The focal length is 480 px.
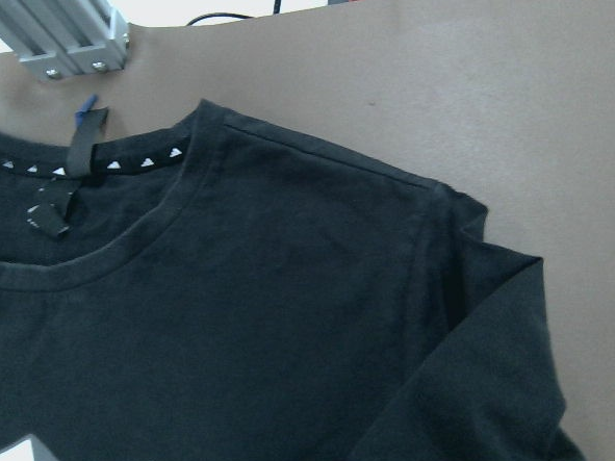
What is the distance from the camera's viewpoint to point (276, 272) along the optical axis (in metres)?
0.260

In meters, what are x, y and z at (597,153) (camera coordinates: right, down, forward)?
(0.155, -0.041, 0.258)

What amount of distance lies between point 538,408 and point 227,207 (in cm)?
18.4

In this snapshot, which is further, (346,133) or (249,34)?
(249,34)

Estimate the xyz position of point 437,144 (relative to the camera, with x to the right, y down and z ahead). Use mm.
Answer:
(73, -49, 273)

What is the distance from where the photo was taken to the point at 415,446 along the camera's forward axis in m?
0.198

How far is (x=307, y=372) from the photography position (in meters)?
0.242

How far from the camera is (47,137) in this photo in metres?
0.312

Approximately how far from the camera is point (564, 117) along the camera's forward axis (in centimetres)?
26.8

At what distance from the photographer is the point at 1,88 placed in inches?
12.98

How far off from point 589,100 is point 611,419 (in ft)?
0.548

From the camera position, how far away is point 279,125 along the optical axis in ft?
0.958

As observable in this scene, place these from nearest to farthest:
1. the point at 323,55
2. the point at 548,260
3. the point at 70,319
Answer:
the point at 548,260 < the point at 70,319 < the point at 323,55

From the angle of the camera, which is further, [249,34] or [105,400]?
[249,34]

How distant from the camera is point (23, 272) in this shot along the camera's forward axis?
0.273 m

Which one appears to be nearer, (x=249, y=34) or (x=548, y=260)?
(x=548, y=260)

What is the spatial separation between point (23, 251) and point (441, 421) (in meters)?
0.250

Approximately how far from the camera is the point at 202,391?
9.69 inches

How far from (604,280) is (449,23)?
0.571 ft

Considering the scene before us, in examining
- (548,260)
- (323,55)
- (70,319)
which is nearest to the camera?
(548,260)

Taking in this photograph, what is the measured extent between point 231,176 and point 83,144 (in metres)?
0.095

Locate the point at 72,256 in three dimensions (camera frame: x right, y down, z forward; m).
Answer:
(-0.138, 0.015, 0.280)

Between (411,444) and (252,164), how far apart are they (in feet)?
0.552
